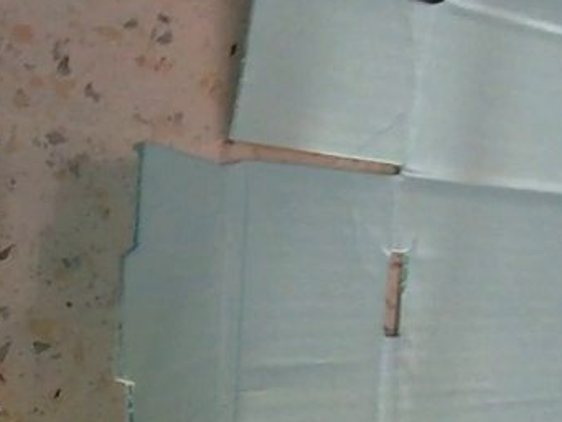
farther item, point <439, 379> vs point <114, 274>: point <439, 379>
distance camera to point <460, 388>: 17 cm
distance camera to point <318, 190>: 14 cm
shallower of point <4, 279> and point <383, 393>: point <4, 279>
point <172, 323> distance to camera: 12 cm
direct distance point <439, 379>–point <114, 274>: 9 cm
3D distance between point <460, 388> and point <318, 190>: 7 cm
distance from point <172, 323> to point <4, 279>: 3 cm
